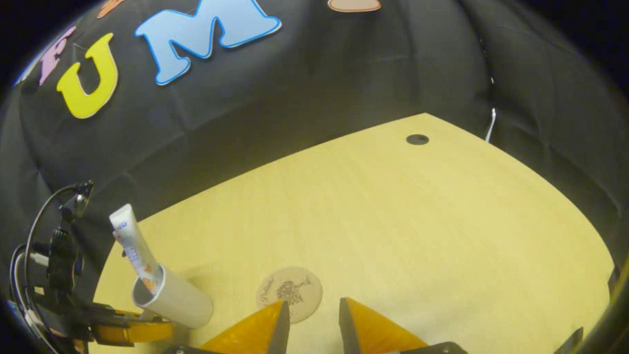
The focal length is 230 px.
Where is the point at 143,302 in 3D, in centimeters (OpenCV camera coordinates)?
(-22.8, 17.5, 17.7)

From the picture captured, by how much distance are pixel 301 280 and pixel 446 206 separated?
24.8 cm

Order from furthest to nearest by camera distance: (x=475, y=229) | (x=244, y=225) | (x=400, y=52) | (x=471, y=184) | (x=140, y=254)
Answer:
(x=400, y=52)
(x=244, y=225)
(x=471, y=184)
(x=475, y=229)
(x=140, y=254)

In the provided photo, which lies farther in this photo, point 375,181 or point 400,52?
point 400,52

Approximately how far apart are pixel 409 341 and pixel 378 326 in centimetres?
2.3

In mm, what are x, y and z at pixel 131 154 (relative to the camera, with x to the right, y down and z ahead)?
(-558, -105, 507)

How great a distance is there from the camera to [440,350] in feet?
0.171

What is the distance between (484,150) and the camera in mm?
377

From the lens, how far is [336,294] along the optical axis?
0.760 feet

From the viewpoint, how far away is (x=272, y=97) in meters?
0.513

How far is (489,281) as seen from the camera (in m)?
0.170

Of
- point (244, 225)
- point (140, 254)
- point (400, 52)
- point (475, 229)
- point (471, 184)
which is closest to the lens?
point (140, 254)

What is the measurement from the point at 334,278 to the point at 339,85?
1.645 feet

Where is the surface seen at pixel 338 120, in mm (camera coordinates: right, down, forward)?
(64, -173, 577)

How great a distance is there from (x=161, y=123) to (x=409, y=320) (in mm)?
705

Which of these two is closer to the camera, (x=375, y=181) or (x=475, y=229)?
(x=475, y=229)

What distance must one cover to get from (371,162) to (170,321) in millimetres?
482

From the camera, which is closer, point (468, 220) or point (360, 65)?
point (468, 220)

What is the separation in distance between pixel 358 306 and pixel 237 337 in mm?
77

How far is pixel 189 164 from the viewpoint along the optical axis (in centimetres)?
56.0

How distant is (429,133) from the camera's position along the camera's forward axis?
19.39 inches

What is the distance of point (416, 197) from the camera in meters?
0.331

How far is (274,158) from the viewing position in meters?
0.601
